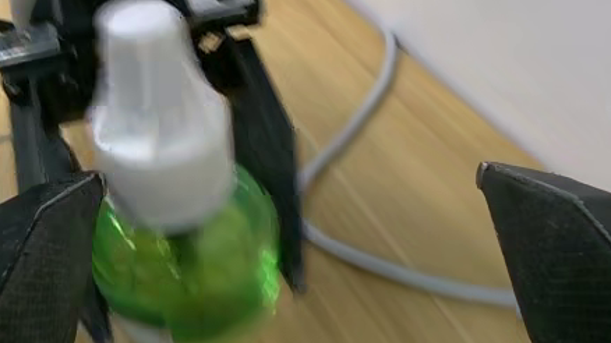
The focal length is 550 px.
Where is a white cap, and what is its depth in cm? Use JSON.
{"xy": [159, 122], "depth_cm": 10.6}
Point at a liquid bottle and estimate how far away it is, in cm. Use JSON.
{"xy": [179, 267], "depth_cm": 12.5}
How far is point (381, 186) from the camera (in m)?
0.294
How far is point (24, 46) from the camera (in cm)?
15.2
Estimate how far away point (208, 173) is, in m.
0.113
